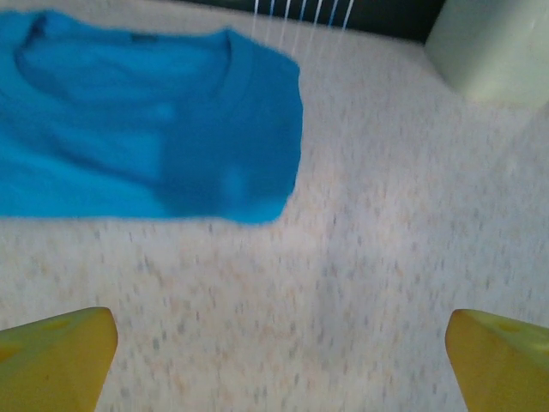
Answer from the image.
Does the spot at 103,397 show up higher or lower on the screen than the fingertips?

lower

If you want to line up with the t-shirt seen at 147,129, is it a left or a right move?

left

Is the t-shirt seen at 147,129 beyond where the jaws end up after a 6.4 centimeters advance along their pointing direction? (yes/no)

yes

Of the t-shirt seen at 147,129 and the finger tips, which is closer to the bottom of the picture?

the finger tips

